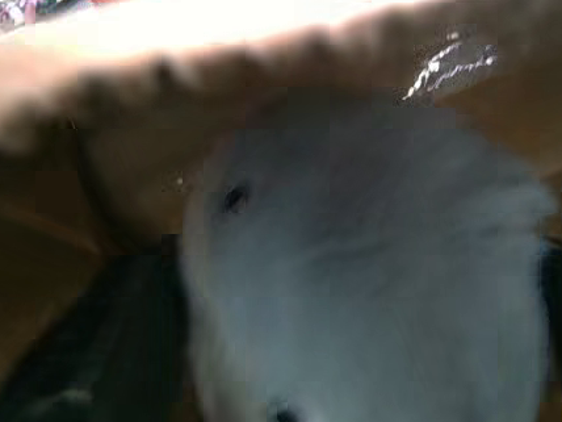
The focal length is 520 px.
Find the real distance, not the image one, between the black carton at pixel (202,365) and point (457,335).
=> not found
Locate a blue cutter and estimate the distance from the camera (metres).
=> not in frame
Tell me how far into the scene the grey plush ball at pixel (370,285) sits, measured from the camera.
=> 0.081 m
